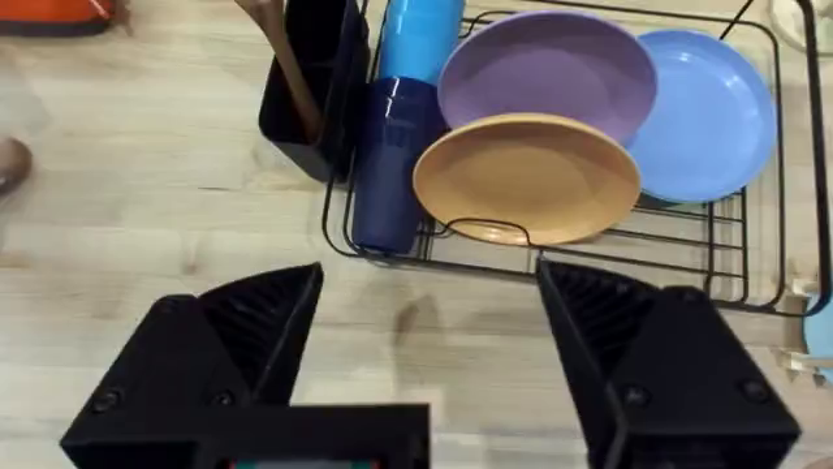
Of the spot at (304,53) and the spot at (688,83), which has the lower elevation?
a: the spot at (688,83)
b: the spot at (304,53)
a
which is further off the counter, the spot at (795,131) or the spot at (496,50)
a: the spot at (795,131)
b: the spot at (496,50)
b
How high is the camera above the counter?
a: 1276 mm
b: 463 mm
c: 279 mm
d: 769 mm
b
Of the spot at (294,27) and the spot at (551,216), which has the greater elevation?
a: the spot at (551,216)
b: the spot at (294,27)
b
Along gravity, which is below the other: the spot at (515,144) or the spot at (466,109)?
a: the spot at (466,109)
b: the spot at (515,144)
a
